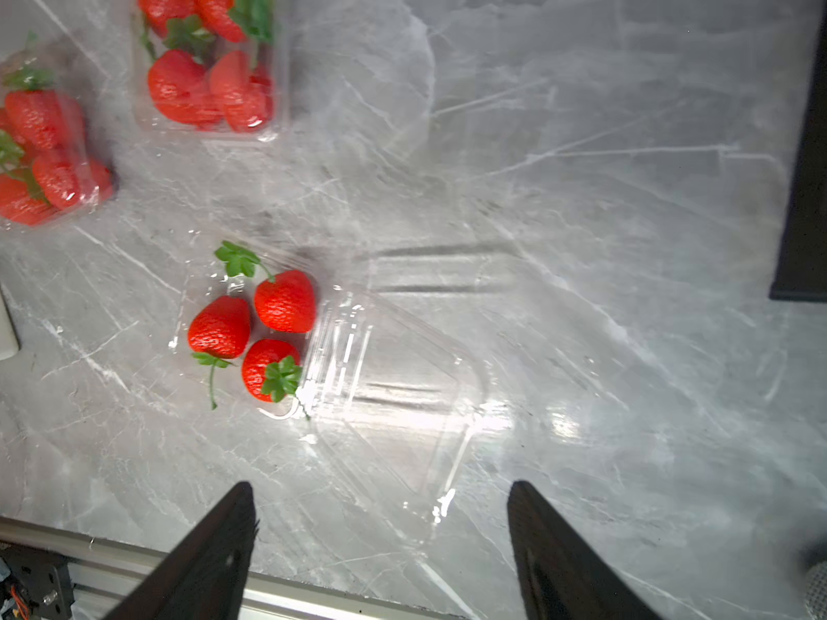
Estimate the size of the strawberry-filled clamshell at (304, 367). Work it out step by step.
Physical size ≈ 23.5 cm
Opposite edges: (182, 299), (461, 456)
Size in pixels = √((461 − 182)² + (456 − 299)²) = 320 px
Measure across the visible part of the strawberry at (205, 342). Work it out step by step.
Physical size ≈ 3.3 cm
Opposite edges: (188, 334), (234, 357)
Size in pixels = √((234 − 188)² + (357 − 334)²) = 51 px
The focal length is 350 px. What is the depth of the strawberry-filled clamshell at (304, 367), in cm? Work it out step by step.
Distance = focal length × physical size / size in pixels = 350 × 23.5 / 320 = 25.7 cm
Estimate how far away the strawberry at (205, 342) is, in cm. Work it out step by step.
Distance = focal length × physical size / size in pixels = 350 × 3.3 / 51 = 22.6 cm
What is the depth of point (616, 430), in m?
0.209
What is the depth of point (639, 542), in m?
0.216
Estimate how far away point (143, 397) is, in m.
0.298
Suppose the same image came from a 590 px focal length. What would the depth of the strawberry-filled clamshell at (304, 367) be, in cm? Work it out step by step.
Distance = focal length × physical size / size in pixels = 590 × 23.5 / 320 = 43.3 cm
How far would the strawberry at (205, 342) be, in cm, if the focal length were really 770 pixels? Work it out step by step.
Distance = focal length × physical size / size in pixels = 770 × 3.3 / 51 = 49.8 cm
